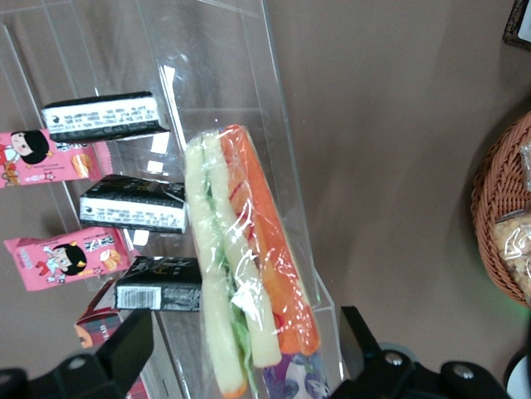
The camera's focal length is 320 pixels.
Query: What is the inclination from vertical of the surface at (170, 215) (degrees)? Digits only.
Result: 87
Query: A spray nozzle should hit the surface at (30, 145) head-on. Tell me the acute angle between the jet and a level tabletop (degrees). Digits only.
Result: 88
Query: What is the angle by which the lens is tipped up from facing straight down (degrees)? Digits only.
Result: 15
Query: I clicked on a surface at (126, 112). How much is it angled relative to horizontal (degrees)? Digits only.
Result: 2
